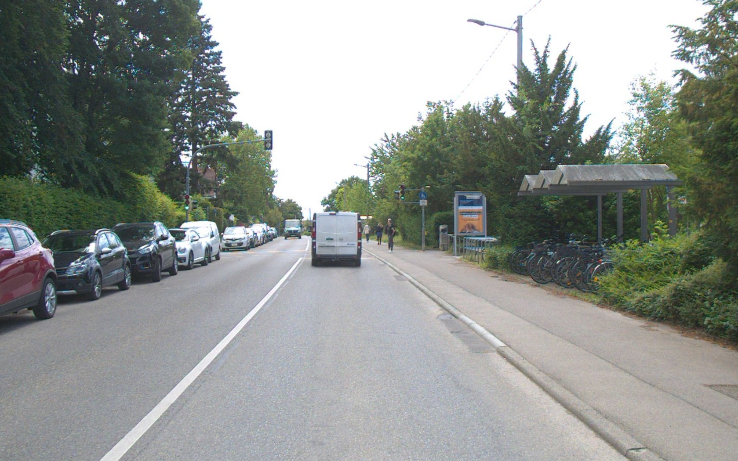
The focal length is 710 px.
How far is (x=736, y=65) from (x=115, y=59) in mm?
26009

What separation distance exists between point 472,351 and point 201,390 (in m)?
3.57

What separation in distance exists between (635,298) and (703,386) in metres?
5.65

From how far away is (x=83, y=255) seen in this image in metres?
15.2

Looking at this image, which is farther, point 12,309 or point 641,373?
point 12,309

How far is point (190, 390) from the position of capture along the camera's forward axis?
254 inches

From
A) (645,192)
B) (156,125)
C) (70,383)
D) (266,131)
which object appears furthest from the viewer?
(266,131)

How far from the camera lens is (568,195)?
2034 cm

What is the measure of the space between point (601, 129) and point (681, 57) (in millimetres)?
12245

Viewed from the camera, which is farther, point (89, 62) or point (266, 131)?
point (266, 131)

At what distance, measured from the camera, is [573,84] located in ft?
77.6

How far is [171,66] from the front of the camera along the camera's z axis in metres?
30.2

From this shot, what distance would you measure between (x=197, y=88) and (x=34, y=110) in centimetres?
5382

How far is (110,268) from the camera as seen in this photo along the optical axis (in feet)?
54.5

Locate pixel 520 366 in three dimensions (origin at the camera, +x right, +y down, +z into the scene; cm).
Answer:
(168, 144, 788)

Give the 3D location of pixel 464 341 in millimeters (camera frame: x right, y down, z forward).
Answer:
(1254, 1396, 9370)

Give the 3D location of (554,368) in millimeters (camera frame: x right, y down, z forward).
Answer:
(1955, 1383, 7494)

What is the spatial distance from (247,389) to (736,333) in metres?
6.38

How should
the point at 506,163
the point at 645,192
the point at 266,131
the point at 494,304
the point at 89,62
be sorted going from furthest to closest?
the point at 266,131 > the point at 89,62 > the point at 506,163 > the point at 645,192 > the point at 494,304

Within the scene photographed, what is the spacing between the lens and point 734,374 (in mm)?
7149

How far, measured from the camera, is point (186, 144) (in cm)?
7520

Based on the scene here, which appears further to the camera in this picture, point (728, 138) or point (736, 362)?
point (728, 138)

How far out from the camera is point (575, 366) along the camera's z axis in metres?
7.54
